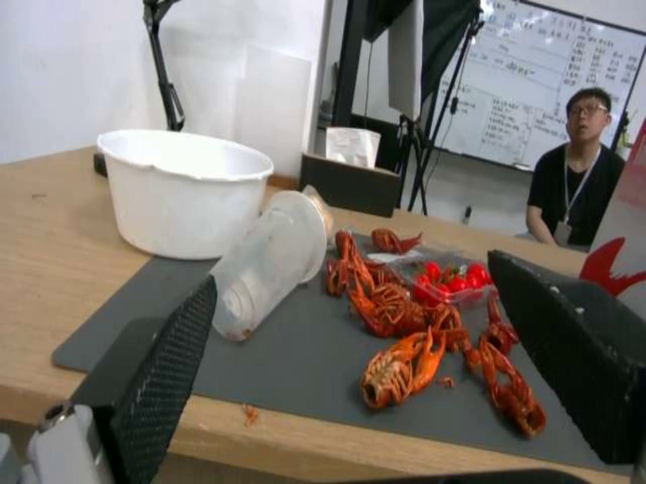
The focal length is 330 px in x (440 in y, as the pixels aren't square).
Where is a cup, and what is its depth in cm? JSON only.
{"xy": [270, 263], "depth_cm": 32.5}
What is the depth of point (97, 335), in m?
0.282
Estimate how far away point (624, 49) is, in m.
2.453
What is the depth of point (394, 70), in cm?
152.2
